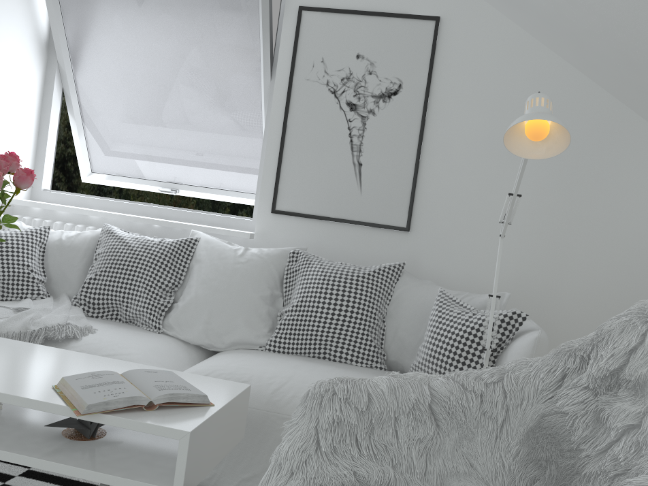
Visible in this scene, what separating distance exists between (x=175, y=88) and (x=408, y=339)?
2016 mm

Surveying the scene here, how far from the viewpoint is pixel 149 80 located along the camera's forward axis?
11.4ft

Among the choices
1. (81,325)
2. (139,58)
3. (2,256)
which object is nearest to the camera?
(81,325)

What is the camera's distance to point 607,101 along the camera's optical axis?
2.84 metres

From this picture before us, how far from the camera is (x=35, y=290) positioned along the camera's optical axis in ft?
8.90

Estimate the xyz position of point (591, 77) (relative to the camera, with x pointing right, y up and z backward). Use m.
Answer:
(1.26, 0.78, -2.83)

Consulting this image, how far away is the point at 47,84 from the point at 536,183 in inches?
110

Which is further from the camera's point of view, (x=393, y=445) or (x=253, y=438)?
(x=253, y=438)

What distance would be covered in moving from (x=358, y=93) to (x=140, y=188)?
63.4 inches

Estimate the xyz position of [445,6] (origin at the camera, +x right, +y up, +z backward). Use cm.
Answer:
(60, 117, -298)

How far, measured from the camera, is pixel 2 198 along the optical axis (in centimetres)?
169

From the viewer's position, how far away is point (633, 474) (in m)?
1.02

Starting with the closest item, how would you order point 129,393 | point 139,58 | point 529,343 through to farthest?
point 129,393 → point 529,343 → point 139,58

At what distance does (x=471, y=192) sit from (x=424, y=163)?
0.27 metres

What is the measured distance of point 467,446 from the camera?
1329 millimetres

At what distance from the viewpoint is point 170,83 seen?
3469 millimetres

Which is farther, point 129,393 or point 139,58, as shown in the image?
point 139,58

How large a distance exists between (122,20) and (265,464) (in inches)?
99.8

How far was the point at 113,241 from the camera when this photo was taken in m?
2.85

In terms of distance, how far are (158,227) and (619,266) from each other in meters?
2.34

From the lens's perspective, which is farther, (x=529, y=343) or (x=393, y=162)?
(x=393, y=162)

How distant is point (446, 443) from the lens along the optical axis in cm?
133

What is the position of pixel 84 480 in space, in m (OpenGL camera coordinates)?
(-0.85, -0.84, -2.14)
